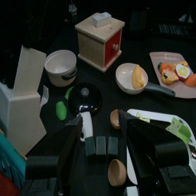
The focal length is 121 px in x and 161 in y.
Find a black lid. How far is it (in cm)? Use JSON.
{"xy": [86, 98], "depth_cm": 36.0}
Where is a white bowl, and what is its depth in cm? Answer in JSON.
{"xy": [61, 65], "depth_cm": 46.5}
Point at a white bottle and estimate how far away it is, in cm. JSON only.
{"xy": [86, 122], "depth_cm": 31.5}
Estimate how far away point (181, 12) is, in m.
0.741
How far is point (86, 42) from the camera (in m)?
0.459
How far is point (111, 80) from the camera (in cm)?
44.6
